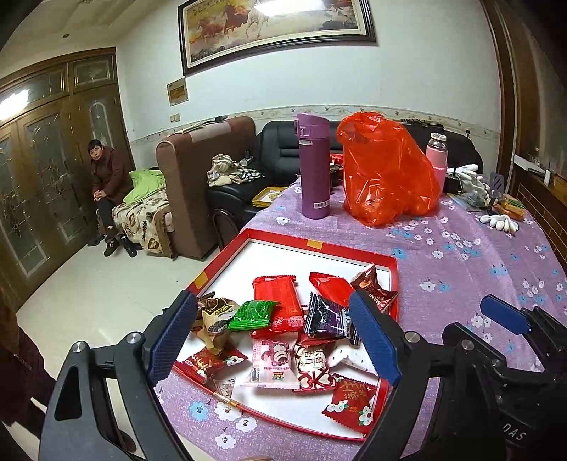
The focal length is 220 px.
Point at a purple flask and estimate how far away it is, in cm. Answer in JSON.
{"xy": [314, 165], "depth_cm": 41.0}
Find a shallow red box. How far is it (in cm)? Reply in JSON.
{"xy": [321, 244], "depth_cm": 33.9}
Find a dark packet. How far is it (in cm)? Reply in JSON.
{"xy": [324, 321], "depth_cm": 19.4}
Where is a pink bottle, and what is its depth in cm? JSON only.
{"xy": [437, 156], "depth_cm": 44.1}
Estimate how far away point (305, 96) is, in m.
1.57
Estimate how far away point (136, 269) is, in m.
1.57
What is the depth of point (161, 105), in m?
2.08
